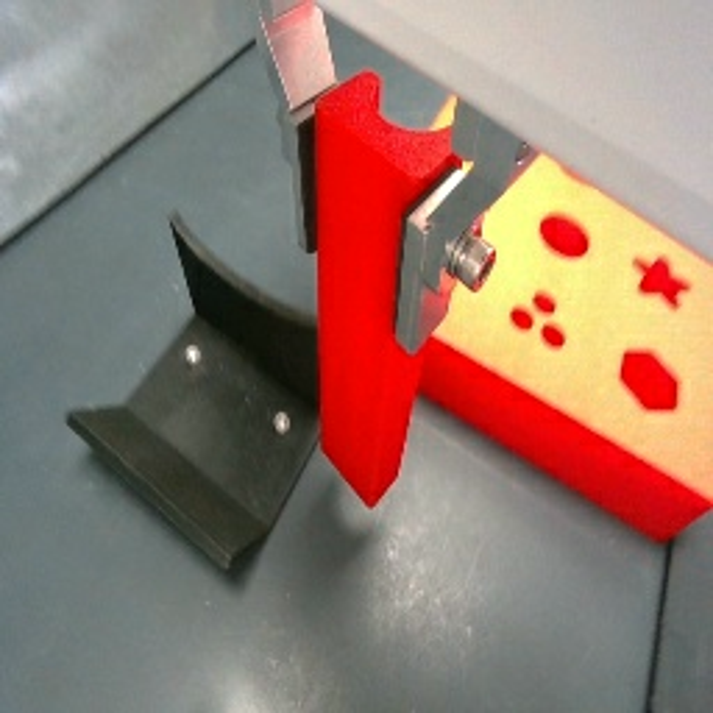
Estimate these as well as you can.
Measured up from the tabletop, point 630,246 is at 5.0 cm.
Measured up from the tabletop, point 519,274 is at 5.0 cm.
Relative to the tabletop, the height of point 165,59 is 2.7 cm.
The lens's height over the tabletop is 25.5 cm.
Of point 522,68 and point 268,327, point 522,68 is higher.
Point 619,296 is 5.0 cm above the tabletop.
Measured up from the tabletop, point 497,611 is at 0.0 cm.
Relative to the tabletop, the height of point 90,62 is 4.6 cm.
